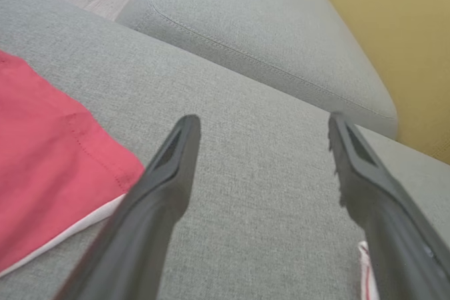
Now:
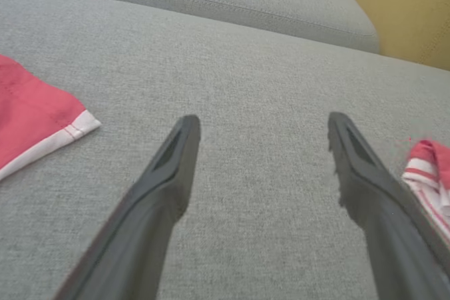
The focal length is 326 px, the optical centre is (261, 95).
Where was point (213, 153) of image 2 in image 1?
[255, 241]
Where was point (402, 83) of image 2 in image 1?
[425, 185]
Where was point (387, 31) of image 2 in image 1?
[406, 115]
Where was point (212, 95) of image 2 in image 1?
[256, 173]
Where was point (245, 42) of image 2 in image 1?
[286, 114]
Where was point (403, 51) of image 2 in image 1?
[420, 140]
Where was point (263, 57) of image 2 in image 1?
[302, 135]
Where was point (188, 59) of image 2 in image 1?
[235, 127]
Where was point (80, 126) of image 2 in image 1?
hidden
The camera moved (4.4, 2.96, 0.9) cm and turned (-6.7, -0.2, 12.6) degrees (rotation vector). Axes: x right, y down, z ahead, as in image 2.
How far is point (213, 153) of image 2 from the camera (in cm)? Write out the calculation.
In image 1: (255, 241)
Lens distortion: small
Corrected for the turn = (255, 241) rotated by (6.7, 0.2, -12.6) degrees = (283, 195)
Shift in x = 283 − 213 = 70 px
Pixels from centre = 283 − 261 = 22 px
Depth = (focal length × move right − pixels from centre × move ahead) ÷ shift = (326 × 4.4 − 22 × 0.9) ÷ 70 = (1434.4 − 19.8) ÷ 70 = 1414.6 ÷ 70 = 20.2 cm
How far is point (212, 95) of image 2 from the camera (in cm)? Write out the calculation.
In image 1: (256, 173)
Lens distortion: small
Corrected for the turn = (256, 173) rotated by (6.7, 0.2, -12.6) degrees = (270, 133)
Shift in x = 270 − 212 = 58 px
Pixels from centre = 270 − 261 = 9 px
Depth = (focal length × move right − pixels from centre × move ahead) ÷ shift = (326 × 4.4 − 9 × 0.9) ÷ 58 = (1434.4 − 8.1) ÷ 58 = 1426.3 ÷ 58 = 24.6 cm
